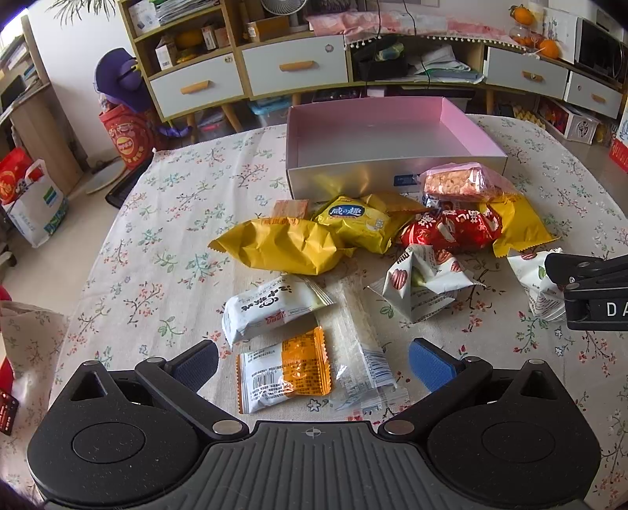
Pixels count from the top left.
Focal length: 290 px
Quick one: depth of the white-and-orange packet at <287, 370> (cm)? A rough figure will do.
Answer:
The white-and-orange packet at <287, 370> sits about 19 centimetres away.
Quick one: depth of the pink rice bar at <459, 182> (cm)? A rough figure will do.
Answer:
The pink rice bar at <459, 182> sits about 23 centimetres away.
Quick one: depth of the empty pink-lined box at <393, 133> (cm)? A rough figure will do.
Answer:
The empty pink-lined box at <393, 133> sits about 39 centimetres away.
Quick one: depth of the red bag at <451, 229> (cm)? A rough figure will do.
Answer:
The red bag at <451, 229> sits about 23 centimetres away.
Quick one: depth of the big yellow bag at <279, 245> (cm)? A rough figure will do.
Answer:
The big yellow bag at <279, 245> sits about 23 centimetres away.
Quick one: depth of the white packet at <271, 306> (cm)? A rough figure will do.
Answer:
The white packet at <271, 306> sits about 21 centimetres away.
